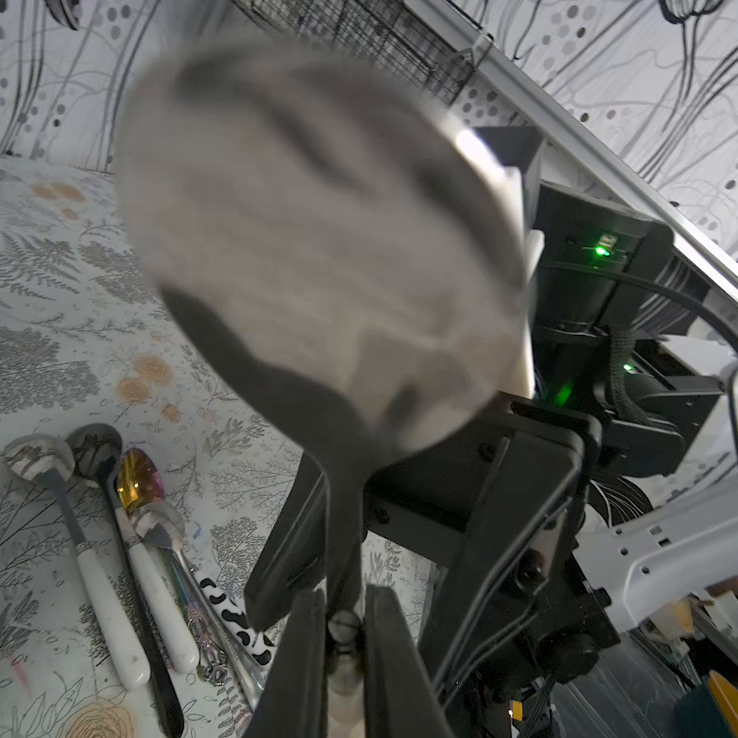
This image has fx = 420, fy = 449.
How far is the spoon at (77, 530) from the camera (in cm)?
27.7
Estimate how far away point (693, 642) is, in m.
0.868
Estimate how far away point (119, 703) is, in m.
0.231
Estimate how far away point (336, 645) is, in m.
0.083
